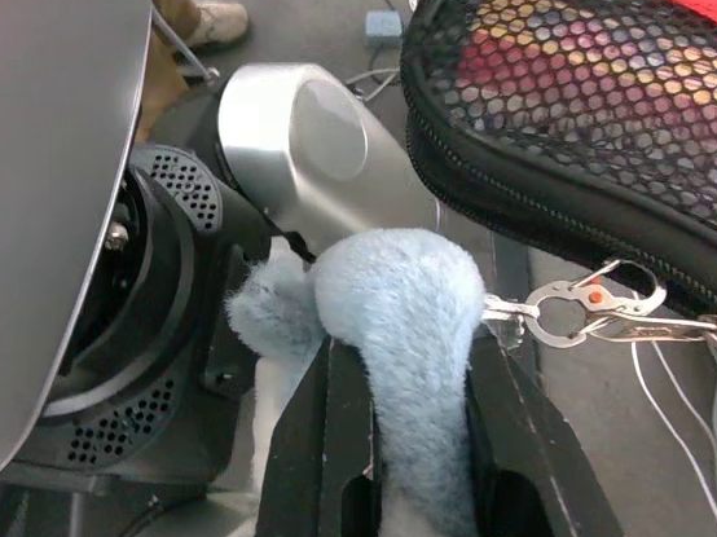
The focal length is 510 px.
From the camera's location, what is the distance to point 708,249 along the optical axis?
12.4 centimetres

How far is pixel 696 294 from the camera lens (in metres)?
0.129

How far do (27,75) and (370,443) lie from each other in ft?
0.323

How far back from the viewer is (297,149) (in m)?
0.254

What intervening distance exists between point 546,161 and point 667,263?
3.9 cm

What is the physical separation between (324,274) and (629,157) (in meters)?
0.090

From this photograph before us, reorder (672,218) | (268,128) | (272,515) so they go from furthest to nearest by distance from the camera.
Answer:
(268,128), (672,218), (272,515)

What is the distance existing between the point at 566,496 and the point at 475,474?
12 millimetres

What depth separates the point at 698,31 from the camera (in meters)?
0.139

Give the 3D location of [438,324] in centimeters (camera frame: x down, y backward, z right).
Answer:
(0.9, -7.8, 1.2)

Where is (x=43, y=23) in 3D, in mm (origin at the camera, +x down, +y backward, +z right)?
(-51, -102, -65)

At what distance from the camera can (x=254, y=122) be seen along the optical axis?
0.835 ft

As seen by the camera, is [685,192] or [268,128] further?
[268,128]

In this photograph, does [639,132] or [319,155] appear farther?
[319,155]

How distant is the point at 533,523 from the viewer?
6.2 cm

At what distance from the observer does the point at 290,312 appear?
9.6cm

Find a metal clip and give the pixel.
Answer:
[588, 306]

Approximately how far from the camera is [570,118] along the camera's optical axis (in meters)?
0.136
